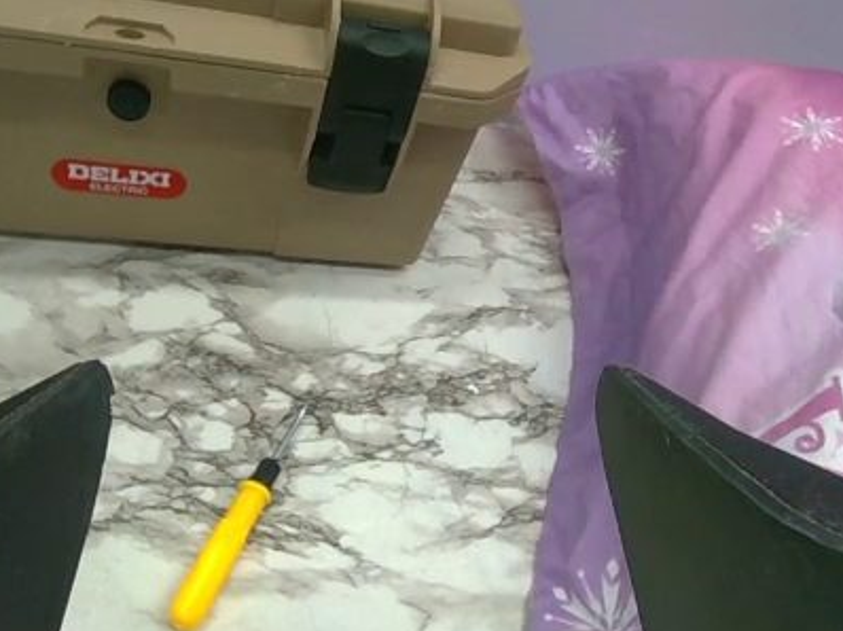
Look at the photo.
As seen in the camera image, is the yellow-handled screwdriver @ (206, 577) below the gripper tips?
yes
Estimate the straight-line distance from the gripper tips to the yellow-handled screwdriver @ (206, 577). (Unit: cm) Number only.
29.4
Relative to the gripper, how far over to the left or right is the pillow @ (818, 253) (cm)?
24.9 right
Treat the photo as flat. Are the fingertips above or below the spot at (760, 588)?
above
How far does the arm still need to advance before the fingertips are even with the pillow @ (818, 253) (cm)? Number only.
23.0
